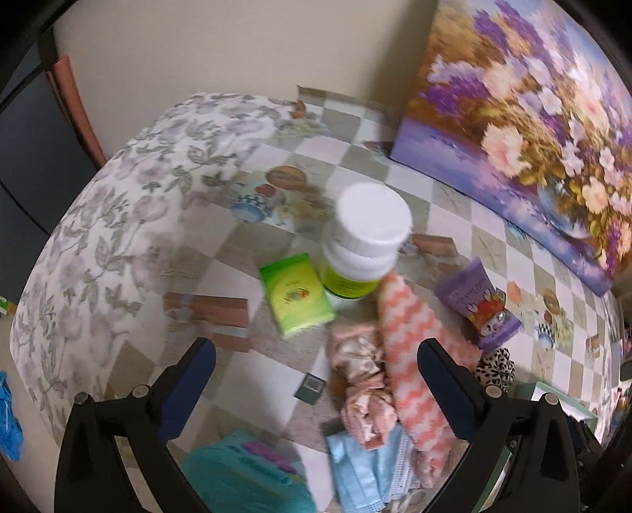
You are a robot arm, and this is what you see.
pixel (243, 206) distance to camera ... 26.1 centimetres
closer one (pixel (418, 217), pixel (256, 395)) ... pixel (256, 395)
pixel (140, 98) depth (from camera) ... 45.3 centimetres
pixel (181, 86) depth from viewpoint ... 40.4 centimetres
estimated 3D distance, pixel (256, 395) to pixel (222, 276) ... 11.7 centimetres
distance from pixel (418, 217) to pixel (181, 86) ... 62.2 centimetres
depth to pixel (222, 276) ... 22.4 centimetres
